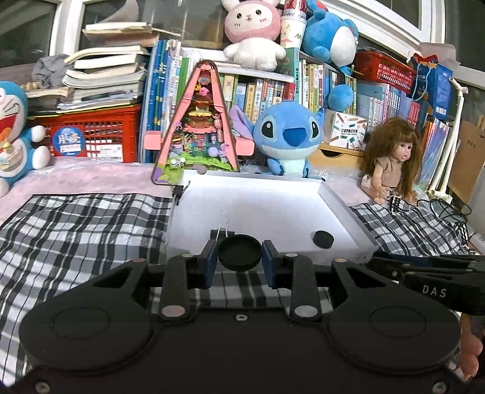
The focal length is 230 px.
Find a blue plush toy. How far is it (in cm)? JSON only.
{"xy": [287, 131], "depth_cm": 41.8}
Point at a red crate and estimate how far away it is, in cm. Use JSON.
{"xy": [110, 131], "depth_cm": 44.6}
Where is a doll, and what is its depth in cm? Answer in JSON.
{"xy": [393, 156], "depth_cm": 50.6}
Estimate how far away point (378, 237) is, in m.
0.351
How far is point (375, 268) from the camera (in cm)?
19.9
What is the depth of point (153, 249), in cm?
26.3
